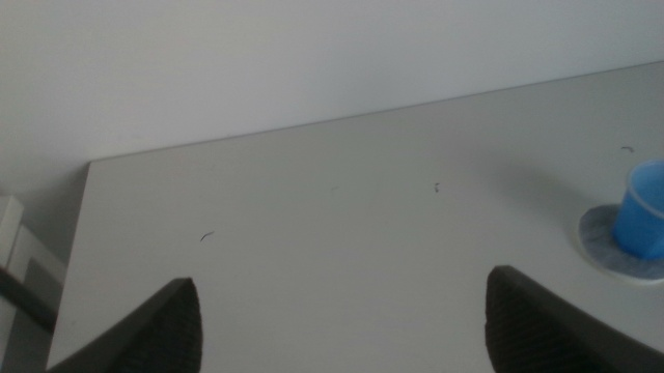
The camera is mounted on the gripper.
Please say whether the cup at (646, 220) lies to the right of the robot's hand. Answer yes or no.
Yes
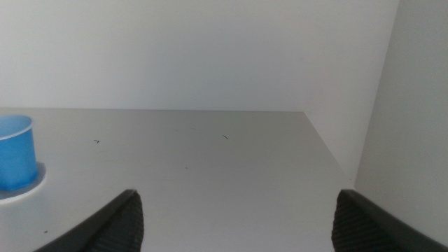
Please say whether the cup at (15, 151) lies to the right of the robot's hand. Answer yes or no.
No
